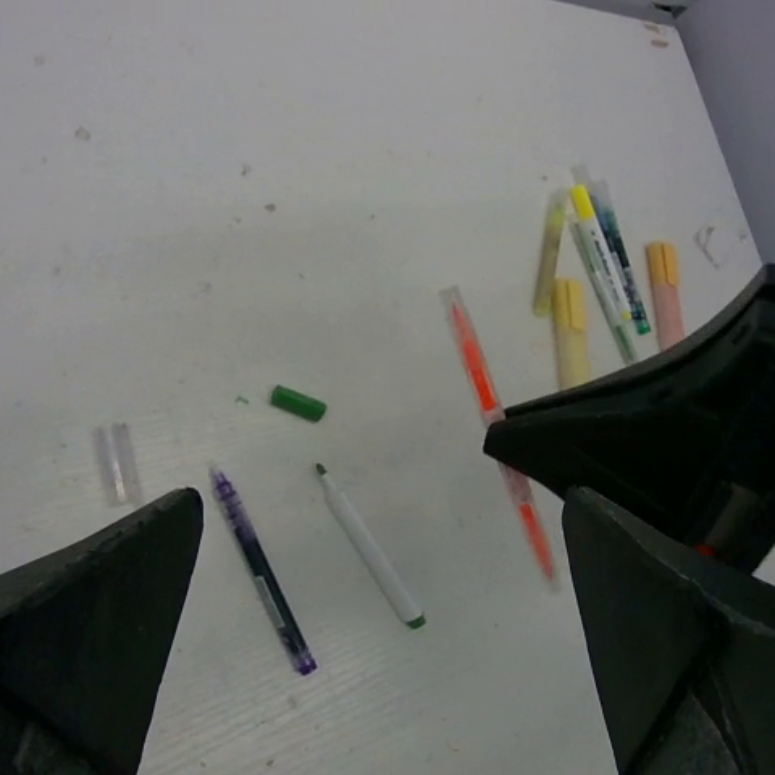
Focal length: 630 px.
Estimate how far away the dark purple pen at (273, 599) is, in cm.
33.2
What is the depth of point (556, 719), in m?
0.41
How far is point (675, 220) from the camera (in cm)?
60.9
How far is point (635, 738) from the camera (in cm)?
10.2
